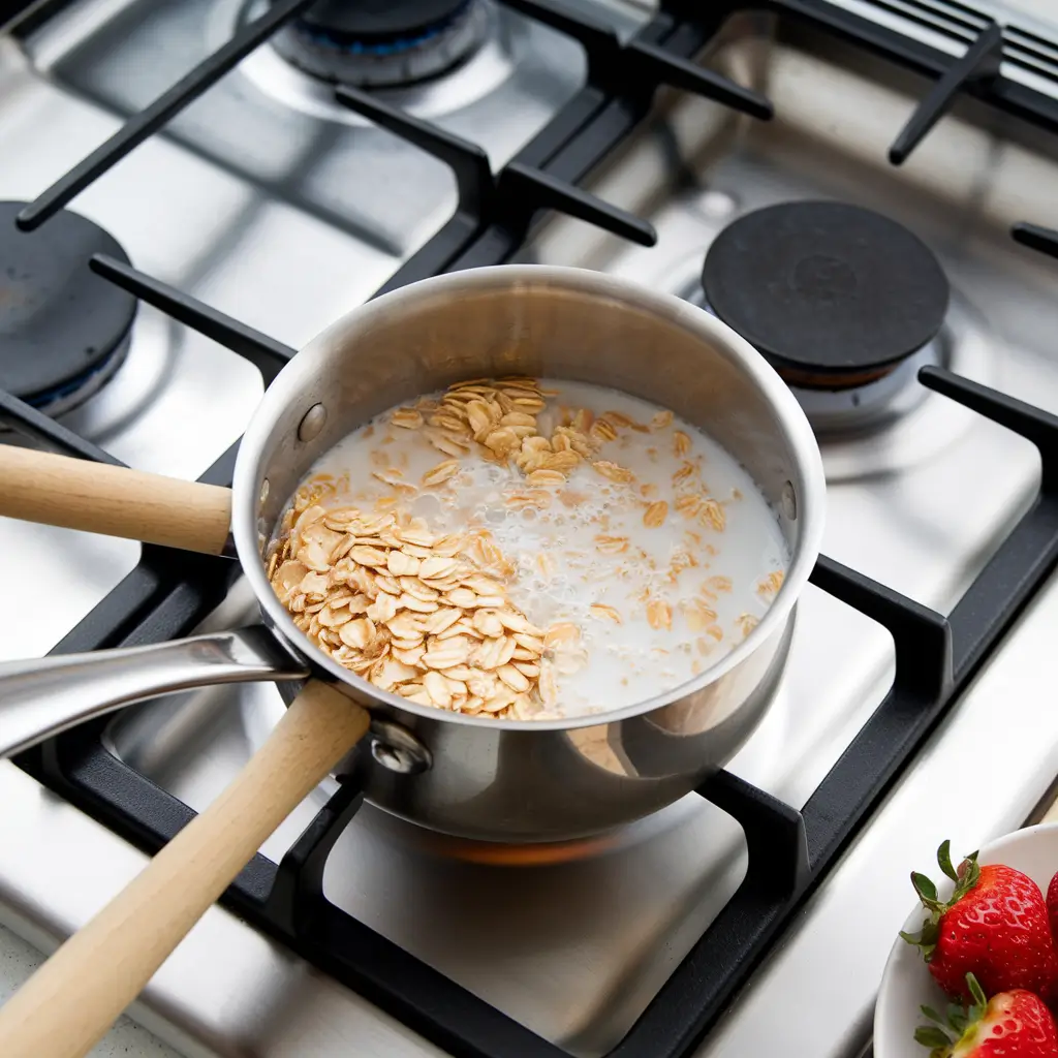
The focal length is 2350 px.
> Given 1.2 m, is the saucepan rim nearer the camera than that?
Yes.
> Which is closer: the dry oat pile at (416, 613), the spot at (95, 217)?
Should be the dry oat pile at (416, 613).
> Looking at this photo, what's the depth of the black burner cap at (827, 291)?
0.734 m or so.
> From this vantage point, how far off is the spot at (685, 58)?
0.794 m, roughly.
